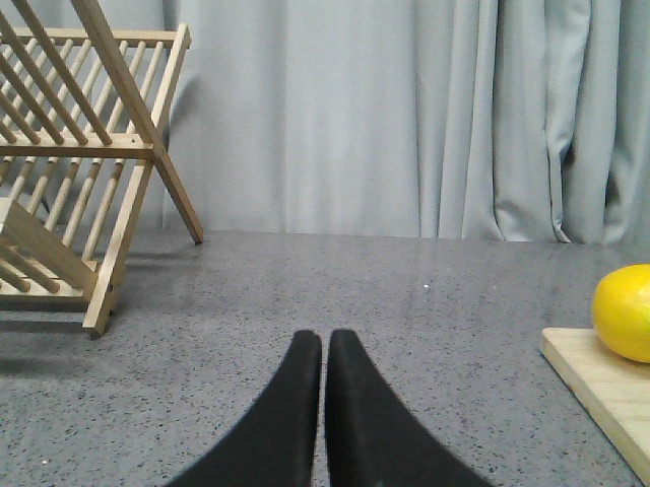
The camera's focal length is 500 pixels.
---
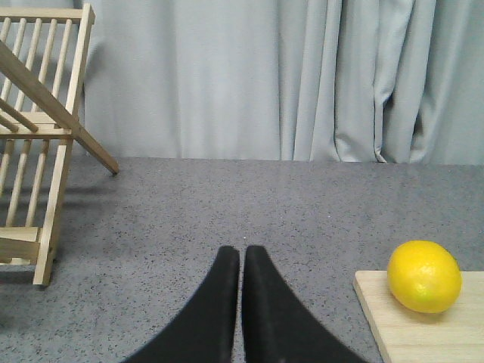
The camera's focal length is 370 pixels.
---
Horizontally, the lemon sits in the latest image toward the right.
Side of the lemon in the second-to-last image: right.
